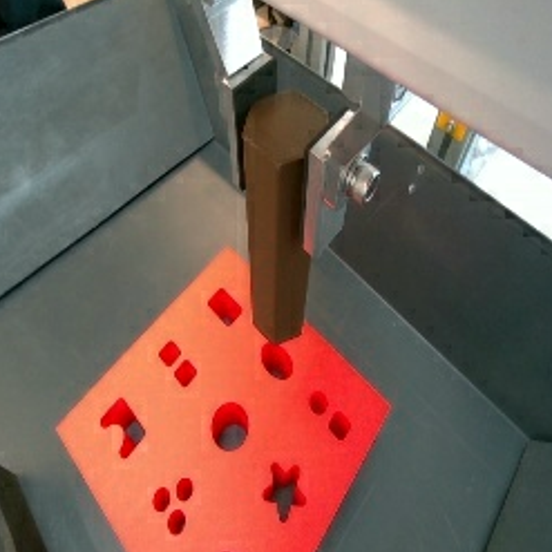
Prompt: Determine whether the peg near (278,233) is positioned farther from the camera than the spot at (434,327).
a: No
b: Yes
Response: a

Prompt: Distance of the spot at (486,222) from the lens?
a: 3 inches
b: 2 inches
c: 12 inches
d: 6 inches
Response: c

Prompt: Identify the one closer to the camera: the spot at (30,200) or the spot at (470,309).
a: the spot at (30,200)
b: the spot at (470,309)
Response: b

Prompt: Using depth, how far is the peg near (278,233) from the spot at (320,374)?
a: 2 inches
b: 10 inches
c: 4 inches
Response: b

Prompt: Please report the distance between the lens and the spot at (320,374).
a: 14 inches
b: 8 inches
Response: a

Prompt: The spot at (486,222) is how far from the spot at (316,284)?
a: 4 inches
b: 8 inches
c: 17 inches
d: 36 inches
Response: b

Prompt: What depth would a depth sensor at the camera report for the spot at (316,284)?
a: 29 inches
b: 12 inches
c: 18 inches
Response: c

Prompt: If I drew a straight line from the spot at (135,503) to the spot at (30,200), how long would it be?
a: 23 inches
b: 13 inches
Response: b

